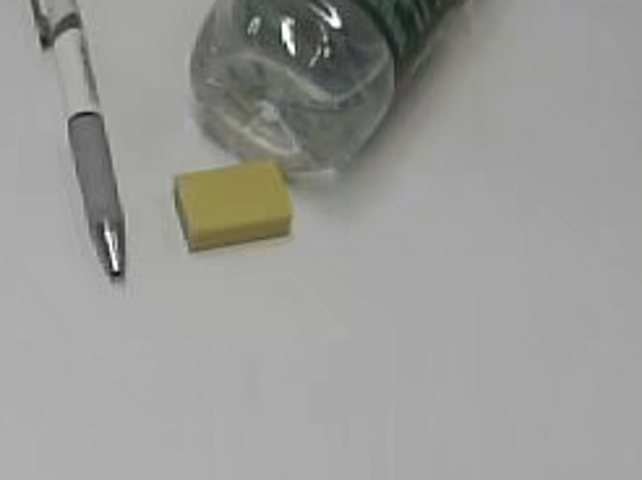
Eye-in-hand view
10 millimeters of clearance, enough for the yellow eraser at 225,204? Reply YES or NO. NO
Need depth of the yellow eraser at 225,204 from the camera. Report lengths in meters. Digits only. 0.377
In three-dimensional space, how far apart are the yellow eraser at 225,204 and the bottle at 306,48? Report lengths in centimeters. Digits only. 5.0
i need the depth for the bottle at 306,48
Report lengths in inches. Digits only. 14.1
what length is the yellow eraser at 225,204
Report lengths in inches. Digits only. 1.3
